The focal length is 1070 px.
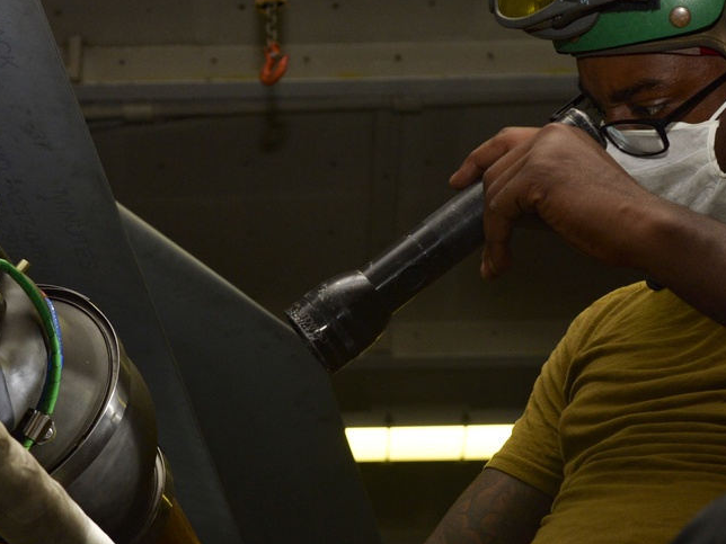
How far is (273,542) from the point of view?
1.83 metres

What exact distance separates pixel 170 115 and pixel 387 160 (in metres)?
0.61

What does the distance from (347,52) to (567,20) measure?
156 cm

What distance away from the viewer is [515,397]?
11.6 ft

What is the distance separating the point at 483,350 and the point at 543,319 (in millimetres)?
234

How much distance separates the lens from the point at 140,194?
303 cm

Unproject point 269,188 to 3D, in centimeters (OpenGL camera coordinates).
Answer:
(-27, 24, -306)

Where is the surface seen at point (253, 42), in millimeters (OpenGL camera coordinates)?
(-282, 590, -2740)

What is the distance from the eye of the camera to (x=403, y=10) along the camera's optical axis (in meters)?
2.73

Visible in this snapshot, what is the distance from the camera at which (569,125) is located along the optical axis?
4.00 ft

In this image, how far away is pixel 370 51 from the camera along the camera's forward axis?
278 centimetres

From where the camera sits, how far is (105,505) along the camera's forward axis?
1084 millimetres

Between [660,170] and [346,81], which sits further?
[346,81]

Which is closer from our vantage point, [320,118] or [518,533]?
[518,533]

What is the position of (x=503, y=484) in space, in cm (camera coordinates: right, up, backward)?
(18, -28, -142)

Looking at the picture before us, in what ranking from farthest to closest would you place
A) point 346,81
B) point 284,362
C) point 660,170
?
point 346,81, point 284,362, point 660,170

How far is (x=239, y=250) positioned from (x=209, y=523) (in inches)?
66.9

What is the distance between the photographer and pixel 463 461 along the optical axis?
379cm

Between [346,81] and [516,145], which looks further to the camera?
[346,81]

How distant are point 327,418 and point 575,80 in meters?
1.41

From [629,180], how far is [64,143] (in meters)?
0.70

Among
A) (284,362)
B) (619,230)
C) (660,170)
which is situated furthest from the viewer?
(284,362)

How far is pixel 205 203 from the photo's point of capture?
3.08m
